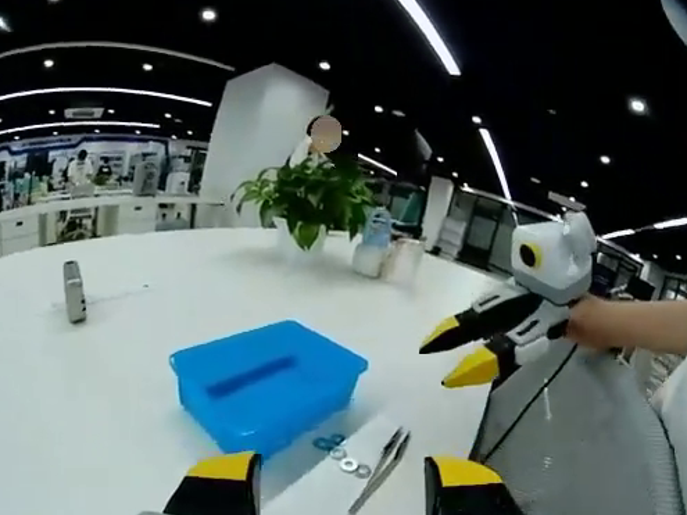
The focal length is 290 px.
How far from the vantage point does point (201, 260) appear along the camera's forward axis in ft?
2.30

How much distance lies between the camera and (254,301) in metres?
0.51

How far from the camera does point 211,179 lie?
3258mm

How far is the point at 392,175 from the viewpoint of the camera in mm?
4926

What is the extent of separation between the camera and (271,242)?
1086mm

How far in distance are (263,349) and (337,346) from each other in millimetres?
87

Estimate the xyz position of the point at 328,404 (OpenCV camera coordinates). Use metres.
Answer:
(-0.015, 0.137, 0.250)

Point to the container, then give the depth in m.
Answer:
(268,383), 0.292 m

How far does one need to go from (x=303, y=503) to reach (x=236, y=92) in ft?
12.72

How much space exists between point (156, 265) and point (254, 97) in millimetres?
2925

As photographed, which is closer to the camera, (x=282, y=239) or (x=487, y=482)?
(x=487, y=482)

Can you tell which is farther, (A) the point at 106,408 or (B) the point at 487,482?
(A) the point at 106,408

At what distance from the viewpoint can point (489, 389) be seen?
1.214ft

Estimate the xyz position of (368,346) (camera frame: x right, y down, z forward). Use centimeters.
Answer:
(3.9, 13.7, 43.6)

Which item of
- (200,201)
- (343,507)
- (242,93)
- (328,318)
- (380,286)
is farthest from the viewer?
(242,93)

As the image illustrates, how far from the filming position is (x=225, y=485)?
0.214 ft

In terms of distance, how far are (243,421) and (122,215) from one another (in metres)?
2.59

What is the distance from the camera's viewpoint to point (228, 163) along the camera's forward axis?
3.05 meters
